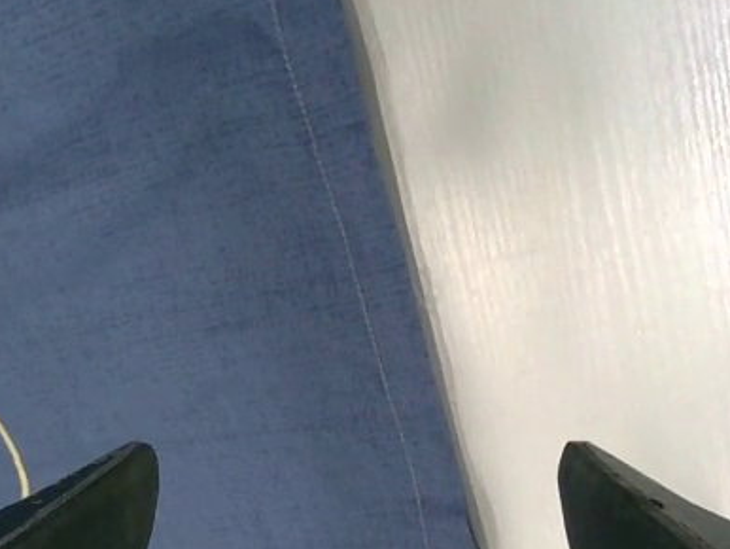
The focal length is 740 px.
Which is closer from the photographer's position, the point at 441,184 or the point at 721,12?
the point at 721,12

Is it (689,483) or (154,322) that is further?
(154,322)

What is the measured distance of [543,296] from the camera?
26.4 centimetres

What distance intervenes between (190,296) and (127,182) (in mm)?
49

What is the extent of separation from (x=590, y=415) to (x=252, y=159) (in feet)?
0.515

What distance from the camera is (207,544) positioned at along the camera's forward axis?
35.1cm

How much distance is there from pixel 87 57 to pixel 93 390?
0.475 ft

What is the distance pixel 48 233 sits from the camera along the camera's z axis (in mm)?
304

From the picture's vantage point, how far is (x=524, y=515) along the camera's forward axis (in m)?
0.301

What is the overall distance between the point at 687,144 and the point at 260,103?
0.140 m

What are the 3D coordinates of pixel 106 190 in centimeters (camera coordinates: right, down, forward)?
(-9.9, -3.2, 29.0)

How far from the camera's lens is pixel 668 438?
270 millimetres

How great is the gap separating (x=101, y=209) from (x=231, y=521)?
0.154m

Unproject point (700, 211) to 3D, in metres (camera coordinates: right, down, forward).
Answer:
(0.108, -0.020, 0.239)

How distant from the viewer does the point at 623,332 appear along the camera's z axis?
10.26 inches

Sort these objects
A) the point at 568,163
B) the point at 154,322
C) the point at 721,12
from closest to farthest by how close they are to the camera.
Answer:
the point at 721,12
the point at 568,163
the point at 154,322

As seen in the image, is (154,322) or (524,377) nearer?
(524,377)

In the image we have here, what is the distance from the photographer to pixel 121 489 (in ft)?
0.407

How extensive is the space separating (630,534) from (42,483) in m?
0.336

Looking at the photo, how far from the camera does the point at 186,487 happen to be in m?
0.342

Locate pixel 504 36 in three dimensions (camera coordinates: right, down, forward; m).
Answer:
(0.043, -0.073, 0.237)

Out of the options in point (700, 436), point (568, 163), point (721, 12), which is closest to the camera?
point (721, 12)

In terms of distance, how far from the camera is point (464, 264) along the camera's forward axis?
26.7 centimetres
